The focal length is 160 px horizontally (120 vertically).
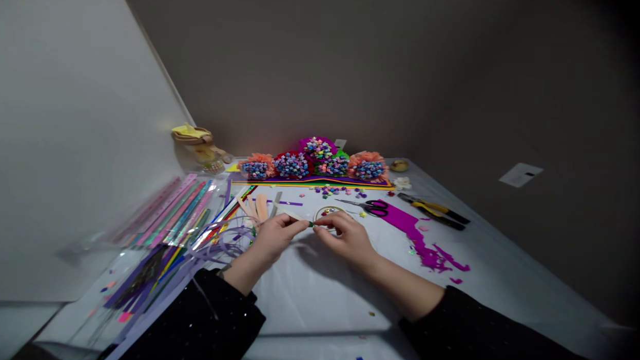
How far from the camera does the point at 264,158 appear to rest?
46.2cm

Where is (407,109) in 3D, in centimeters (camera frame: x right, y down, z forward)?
(56.1, -61.2, 114.7)

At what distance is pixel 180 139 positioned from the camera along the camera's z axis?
1.271 feet

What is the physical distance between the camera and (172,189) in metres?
0.39

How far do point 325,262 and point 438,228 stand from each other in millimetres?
280

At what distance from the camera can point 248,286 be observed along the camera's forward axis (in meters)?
0.22

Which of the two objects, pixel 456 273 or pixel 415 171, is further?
pixel 415 171

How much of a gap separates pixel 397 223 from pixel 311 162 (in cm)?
30.3

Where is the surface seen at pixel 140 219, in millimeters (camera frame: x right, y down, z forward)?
(-400, 117, 309)

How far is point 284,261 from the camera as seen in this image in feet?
0.97

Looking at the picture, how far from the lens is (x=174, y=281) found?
7.82 inches

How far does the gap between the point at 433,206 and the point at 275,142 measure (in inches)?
40.42

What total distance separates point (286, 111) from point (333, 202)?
3.218ft

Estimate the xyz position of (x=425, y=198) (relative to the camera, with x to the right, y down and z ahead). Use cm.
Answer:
(28.1, 6.8, 47.8)

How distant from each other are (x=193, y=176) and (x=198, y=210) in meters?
0.18

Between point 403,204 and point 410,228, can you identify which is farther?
point 403,204

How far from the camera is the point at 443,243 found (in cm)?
37.0

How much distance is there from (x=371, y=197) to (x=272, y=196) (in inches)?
11.04

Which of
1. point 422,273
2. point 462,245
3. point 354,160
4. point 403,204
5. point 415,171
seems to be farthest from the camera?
point 415,171

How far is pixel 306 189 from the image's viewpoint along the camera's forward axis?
47.3 cm

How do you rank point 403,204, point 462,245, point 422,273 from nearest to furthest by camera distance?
point 422,273 < point 462,245 < point 403,204

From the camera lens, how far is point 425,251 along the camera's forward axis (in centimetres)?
34.8

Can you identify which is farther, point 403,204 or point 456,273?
point 403,204
